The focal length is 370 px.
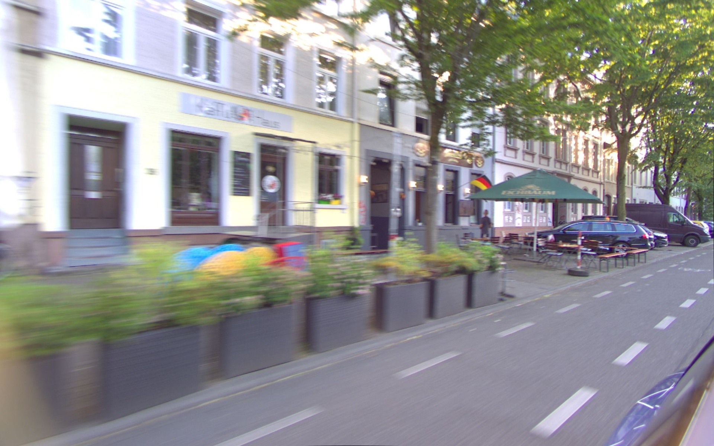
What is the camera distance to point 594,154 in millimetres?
29245

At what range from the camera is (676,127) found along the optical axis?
22444mm

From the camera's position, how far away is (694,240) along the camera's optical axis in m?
22.9

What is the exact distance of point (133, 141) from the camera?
28.6ft

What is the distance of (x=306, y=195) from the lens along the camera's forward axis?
11.9 m

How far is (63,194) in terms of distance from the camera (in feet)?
25.8

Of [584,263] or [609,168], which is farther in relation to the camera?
[609,168]

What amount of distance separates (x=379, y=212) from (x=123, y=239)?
9.83 m

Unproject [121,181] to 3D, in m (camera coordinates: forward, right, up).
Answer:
(9.40, -5.87, 0.91)

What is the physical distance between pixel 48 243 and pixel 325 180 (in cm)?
899

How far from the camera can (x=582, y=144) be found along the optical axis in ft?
90.5

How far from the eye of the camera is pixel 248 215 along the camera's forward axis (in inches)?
418

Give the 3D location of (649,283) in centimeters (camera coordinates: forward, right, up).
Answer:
(891, 717, -149)

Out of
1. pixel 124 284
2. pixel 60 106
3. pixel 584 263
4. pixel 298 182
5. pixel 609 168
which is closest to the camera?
pixel 124 284

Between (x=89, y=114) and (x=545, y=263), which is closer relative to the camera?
(x=89, y=114)

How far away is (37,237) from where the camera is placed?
7508 mm

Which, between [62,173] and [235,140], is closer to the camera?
[62,173]

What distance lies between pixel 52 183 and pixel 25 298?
119 inches

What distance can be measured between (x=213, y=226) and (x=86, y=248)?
2.78 m

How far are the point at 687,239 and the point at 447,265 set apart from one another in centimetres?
2756

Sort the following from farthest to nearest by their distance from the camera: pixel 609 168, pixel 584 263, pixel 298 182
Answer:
pixel 609 168 → pixel 584 263 → pixel 298 182

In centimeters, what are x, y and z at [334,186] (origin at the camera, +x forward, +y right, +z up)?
(1322, -63, 111)

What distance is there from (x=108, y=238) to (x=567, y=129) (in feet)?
90.9
